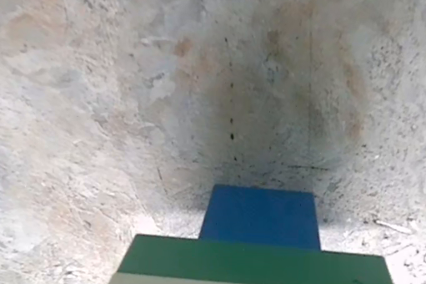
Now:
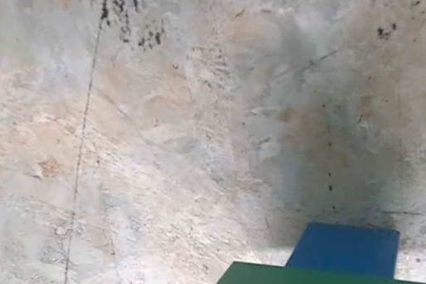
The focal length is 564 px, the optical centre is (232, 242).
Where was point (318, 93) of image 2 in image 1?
[219, 24]
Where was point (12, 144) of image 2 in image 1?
out of view
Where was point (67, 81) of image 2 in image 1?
out of view
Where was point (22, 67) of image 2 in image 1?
out of view
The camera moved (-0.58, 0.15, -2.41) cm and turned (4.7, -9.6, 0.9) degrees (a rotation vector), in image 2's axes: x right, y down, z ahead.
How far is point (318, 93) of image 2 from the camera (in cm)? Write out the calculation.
Match in image 1: (219, 24)
Lens distortion: small, but non-square pixels can throw off triangulation
Depth by eye ~ 18.5 cm
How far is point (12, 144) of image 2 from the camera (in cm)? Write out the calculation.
Match in image 1: out of view, so can't triangulate
Depth by eye ~ 21.5 cm
